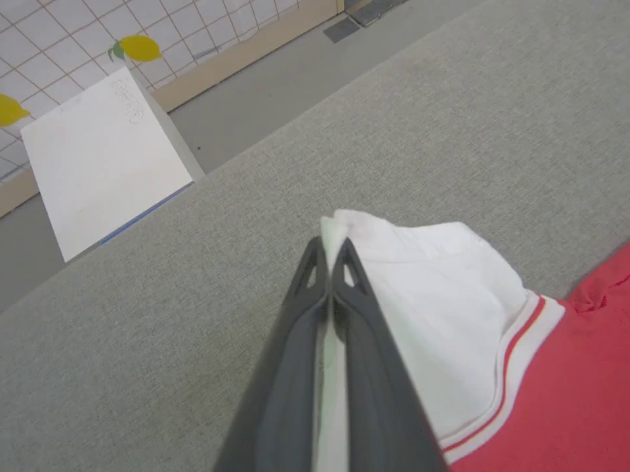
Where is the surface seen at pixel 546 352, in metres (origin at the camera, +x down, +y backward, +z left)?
(0.060, -0.161, -0.119)

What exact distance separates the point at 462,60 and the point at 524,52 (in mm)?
45

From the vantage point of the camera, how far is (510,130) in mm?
205

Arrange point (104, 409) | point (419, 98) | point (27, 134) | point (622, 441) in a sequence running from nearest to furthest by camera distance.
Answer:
1. point (622, 441)
2. point (104, 409)
3. point (419, 98)
4. point (27, 134)

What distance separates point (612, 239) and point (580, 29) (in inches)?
6.85

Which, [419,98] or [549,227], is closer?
[549,227]

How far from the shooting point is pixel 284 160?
228 mm

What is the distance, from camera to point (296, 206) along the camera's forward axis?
0.210 meters

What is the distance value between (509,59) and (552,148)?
0.083 meters

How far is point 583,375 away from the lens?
15.6 cm

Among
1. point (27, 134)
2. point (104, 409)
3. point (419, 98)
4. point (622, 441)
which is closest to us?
point (622, 441)

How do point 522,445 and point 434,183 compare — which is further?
point 434,183

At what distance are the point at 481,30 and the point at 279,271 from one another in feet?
0.819

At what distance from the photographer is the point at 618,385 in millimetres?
152

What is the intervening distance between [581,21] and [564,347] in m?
0.251

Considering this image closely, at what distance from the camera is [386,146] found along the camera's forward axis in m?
0.216

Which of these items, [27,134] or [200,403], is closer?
[200,403]

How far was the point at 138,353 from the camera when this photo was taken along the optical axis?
0.193 m

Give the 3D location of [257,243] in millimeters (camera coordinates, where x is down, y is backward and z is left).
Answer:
(5, -205, 37)

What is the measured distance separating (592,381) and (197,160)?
0.675 m

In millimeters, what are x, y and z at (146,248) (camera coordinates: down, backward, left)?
(9, -223, 117)

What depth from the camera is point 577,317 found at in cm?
16.3

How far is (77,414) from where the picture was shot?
0.187 metres
